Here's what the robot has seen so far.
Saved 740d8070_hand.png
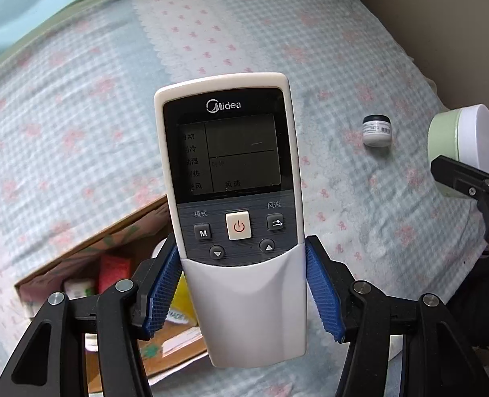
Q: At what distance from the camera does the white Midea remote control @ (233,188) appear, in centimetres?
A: 10.3 centimetres
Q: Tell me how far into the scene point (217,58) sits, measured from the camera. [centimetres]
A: 38.5 centimetres
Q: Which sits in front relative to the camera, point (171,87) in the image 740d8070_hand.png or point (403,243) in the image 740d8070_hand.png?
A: Point (171,87) in the image 740d8070_hand.png
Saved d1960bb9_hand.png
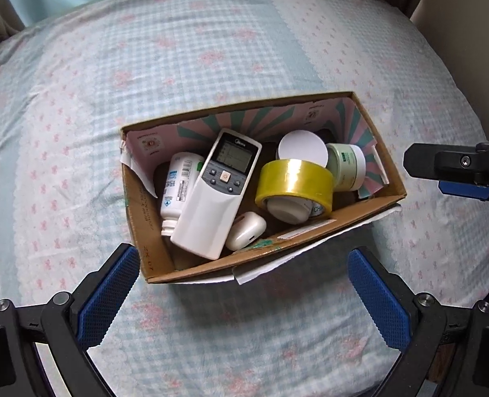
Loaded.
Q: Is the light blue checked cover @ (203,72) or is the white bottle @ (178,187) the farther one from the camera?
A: The light blue checked cover
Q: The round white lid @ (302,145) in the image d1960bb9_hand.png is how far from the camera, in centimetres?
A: 31.9 centimetres
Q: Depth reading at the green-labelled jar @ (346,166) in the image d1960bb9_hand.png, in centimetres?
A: 30.6 centimetres
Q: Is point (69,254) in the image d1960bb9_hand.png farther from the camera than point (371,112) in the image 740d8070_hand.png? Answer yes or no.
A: No
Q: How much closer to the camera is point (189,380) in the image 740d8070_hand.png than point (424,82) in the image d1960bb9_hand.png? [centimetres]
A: 17.4 centimetres
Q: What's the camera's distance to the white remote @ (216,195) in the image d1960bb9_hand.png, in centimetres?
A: 27.9 centimetres
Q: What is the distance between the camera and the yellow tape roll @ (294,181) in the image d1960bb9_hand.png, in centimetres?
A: 27.0 centimetres
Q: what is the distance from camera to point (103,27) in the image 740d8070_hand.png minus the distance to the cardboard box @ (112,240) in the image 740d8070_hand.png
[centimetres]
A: 9.0 centimetres
